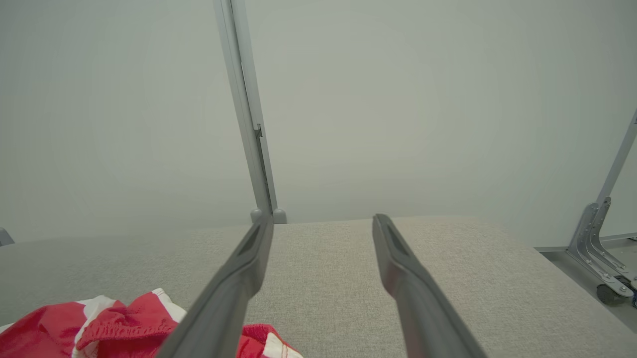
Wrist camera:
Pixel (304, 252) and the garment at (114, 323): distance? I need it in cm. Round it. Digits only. 22
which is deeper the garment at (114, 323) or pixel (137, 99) pixel (137, 99)
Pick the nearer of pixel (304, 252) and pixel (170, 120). pixel (304, 252)
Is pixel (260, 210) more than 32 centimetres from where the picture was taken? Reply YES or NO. YES
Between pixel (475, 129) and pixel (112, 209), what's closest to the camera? pixel (475, 129)
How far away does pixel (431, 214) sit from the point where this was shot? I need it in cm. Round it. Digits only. 76
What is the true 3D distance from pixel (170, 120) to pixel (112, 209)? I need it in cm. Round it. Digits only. 39
